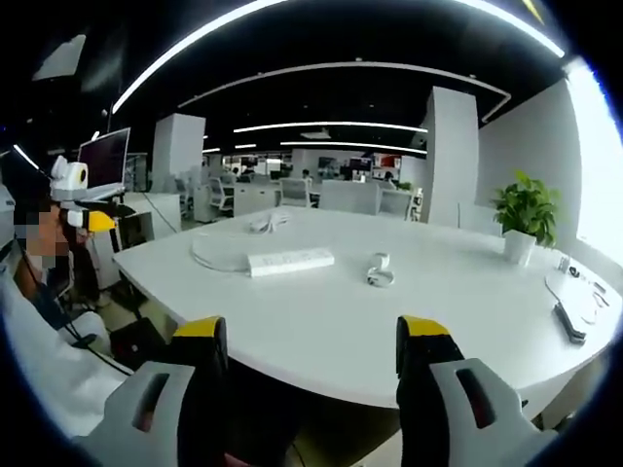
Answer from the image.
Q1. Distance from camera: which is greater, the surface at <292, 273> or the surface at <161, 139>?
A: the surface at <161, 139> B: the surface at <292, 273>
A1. A

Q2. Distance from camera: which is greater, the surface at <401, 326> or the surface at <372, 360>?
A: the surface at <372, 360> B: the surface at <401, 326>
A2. A

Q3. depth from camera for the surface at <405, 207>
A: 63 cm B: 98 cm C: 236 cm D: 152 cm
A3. C

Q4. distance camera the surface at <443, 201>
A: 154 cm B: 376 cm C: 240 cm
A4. C

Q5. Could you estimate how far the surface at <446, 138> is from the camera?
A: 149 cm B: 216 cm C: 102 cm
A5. B

